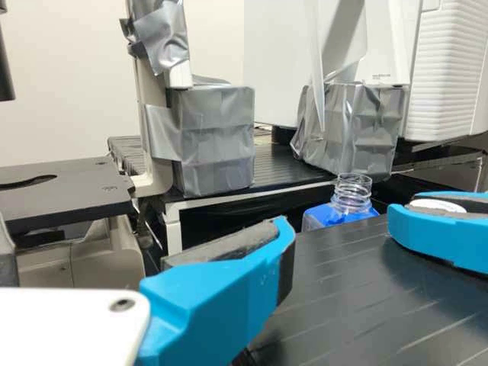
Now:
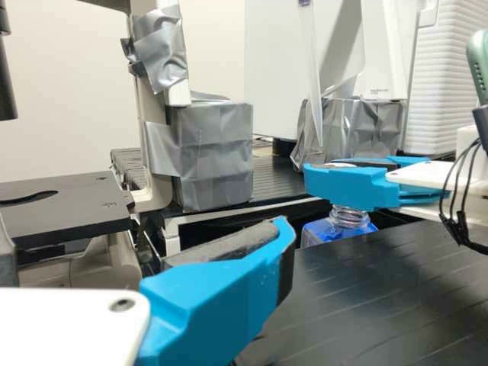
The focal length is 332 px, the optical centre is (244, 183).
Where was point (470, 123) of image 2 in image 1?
[471, 110]
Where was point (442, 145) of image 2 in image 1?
[443, 131]
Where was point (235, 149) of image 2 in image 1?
[236, 134]
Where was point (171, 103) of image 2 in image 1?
[172, 85]
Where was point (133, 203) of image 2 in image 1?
[133, 188]
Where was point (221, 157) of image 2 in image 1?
[222, 142]
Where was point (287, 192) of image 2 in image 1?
[288, 178]
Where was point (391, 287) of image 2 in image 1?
[395, 268]
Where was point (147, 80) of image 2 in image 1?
[147, 61]
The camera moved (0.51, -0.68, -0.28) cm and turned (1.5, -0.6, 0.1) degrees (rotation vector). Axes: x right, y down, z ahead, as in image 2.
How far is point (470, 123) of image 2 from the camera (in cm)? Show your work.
Same point in image 1: (471, 110)
Lens distortion: small
Without the rotation = (471, 110) rotated by (-1.5, 0.6, -0.1) degrees = (475, 118)
Disparity in x = 475 - 470 = 5 px, too small to triangulate
Depth by eye ≈ 50.2 cm
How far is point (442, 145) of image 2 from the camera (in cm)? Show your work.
Same point in image 1: (443, 131)
Lens distortion: small
Without the rotation = (443, 131) rotated by (-1.5, 0.6, -0.1) degrees = (447, 139)
Disparity in y = 139 - 145 = -6 px, too small to triangulate
Depth by eye ≈ 47.3 cm
